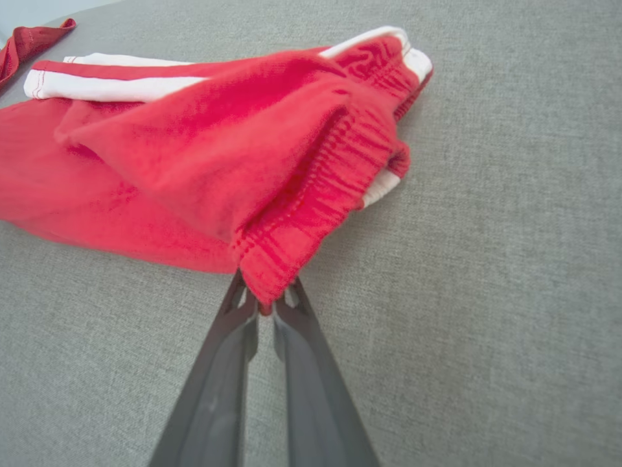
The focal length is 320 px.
Operator: I'd like to know the distance between point column 576, row 249 and point column 271, row 39. (in centimetres)
Robot: 20.1
Operator: For this image, determine the depth of point column 454, row 20. (in centimetres)
Robot: 18.3
Operator: I want the depth gap: how far behind point column 450, row 336 is point column 50, row 251 in centimetres?
Robot: 5.5
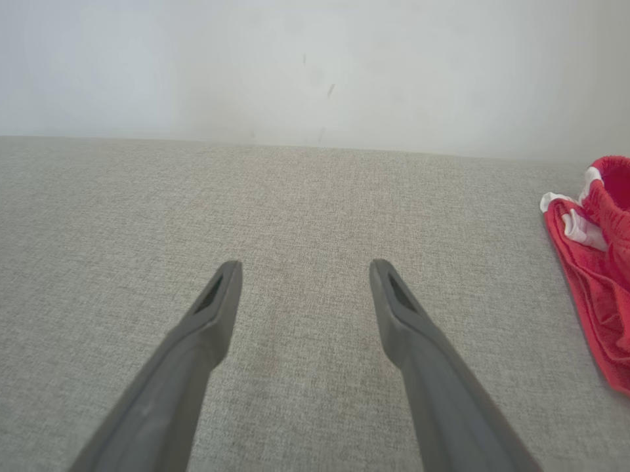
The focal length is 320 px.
Operator: I'd like to know the distance between point column 572, row 209 and the pale wall seen at column 317, row 65. (in centimetres)
Robot: 31.0
Operator: For this image, determine the depth of the pale wall seen at column 317, row 65. (in centimetres)
Robot: 38.3
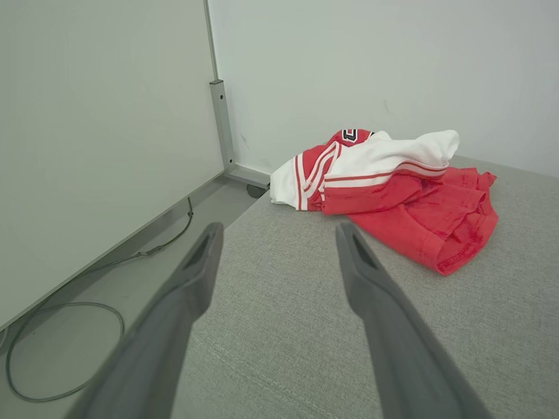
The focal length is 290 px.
Operator: I'd like to know the distance between the garment seen at column 405, row 198 and point column 265, row 308. (in centimetres)
Robot: 20.3
Operator: For this image, determine the depth of point column 450, row 199. (in centimetres)
Robot: 34.1
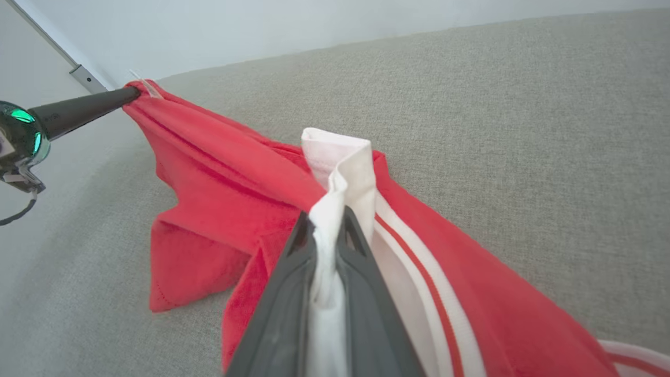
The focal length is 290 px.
Operator: I'd like to know the distance between point column 194, row 74 and point column 291, row 99. (in centimetres)
Robot: 27.4
Operator: For this image, determine the depth of point column 633, row 156. (in centimetres)
Robot: 14.1
